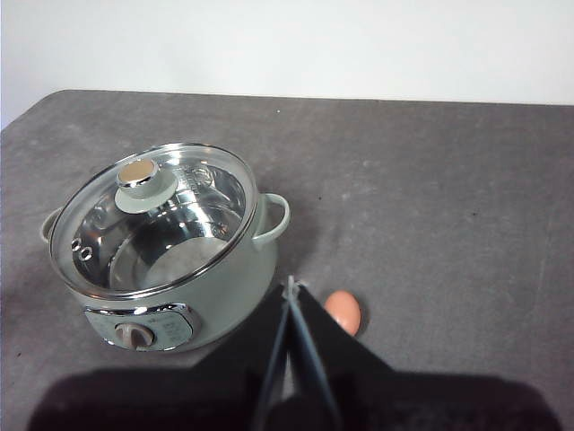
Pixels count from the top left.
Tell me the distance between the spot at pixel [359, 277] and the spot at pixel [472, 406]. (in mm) I get 472 mm.
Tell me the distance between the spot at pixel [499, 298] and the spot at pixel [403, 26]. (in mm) I get 465 mm.
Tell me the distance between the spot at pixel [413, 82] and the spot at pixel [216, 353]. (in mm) I get 750 mm.
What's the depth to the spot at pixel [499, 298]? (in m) Estimated at 0.471 m.
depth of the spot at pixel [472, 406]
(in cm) Looks like 5.4 cm.
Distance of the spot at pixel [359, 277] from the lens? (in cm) Its depth is about 51.8 cm.
